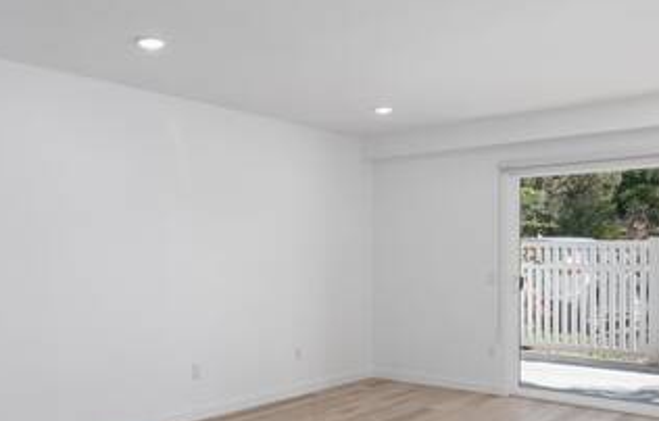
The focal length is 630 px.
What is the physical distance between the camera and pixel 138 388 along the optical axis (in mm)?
4358

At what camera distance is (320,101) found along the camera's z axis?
501 centimetres

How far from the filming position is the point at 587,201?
9.58m

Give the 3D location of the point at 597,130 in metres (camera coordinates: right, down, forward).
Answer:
(2.08, -0.62, 5.24)

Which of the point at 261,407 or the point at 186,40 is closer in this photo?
the point at 186,40

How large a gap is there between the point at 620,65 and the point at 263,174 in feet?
9.14

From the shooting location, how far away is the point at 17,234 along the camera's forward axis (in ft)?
12.2

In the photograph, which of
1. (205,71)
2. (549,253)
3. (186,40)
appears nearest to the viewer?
(186,40)

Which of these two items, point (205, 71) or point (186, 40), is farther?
point (205, 71)

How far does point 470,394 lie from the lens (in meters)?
5.75

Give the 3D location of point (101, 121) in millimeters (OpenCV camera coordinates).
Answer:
(-1577, -604, 4264)

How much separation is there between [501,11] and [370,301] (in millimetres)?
3972

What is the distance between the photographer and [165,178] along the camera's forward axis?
4.67 metres

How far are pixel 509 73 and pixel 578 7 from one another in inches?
46.3

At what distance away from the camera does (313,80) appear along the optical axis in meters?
4.39

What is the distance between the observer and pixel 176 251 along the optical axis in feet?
15.5

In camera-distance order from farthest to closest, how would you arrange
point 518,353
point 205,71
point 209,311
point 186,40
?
point 518,353
point 209,311
point 205,71
point 186,40

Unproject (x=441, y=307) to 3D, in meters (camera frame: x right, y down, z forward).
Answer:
(1.05, 0.94, 6.16)

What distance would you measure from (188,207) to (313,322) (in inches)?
71.7

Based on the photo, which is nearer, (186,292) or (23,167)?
(23,167)

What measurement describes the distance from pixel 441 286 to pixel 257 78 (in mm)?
2910

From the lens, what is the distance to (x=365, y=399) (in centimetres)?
552

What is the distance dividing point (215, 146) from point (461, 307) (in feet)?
8.99
